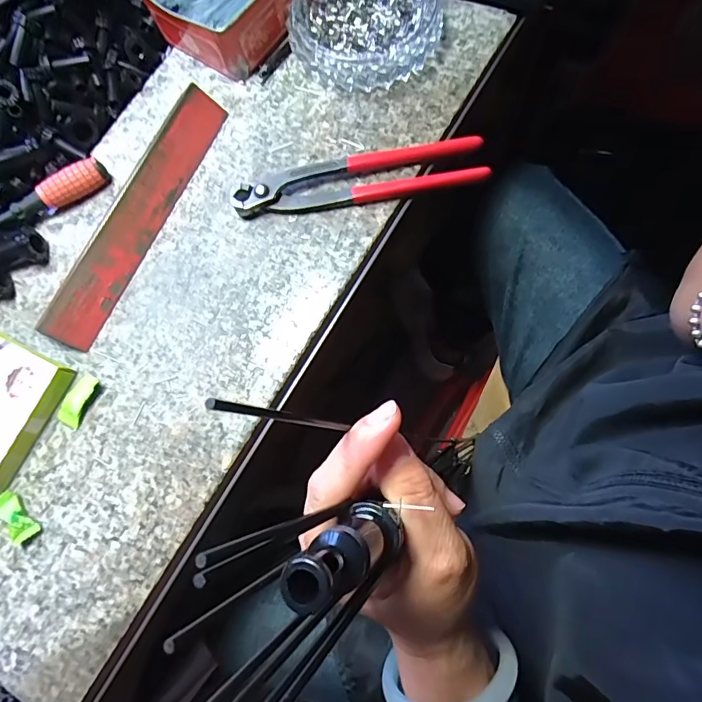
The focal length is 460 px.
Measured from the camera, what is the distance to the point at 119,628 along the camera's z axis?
305 millimetres

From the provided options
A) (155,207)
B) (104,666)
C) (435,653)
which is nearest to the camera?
(435,653)

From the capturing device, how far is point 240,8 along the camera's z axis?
0.368 m

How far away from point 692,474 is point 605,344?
0.756ft

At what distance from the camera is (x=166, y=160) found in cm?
36.9

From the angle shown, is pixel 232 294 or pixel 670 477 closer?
pixel 670 477

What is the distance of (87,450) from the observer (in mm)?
336

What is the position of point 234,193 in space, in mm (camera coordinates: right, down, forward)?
(-93, -125, 363)

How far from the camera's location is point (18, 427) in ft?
1.072

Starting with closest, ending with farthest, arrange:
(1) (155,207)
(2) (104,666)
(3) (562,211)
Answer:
(2) (104,666) → (1) (155,207) → (3) (562,211)

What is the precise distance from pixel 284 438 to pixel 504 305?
0.588 m

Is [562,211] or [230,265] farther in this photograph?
[562,211]

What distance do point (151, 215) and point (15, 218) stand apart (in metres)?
0.112

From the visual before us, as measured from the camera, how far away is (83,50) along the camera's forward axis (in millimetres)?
390

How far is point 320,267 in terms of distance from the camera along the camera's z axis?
0.353 metres

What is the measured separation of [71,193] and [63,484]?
9.07 inches

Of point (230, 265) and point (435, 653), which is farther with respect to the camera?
point (230, 265)

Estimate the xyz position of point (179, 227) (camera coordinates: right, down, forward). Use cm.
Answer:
(-14.0, -10.1, 37.3)

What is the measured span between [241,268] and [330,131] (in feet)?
0.456

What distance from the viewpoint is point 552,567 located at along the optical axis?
0.284 m

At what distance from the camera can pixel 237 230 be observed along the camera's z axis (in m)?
0.368

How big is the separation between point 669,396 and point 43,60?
519 millimetres

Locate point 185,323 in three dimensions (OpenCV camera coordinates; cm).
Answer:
(-12.8, -2.1, 35.3)
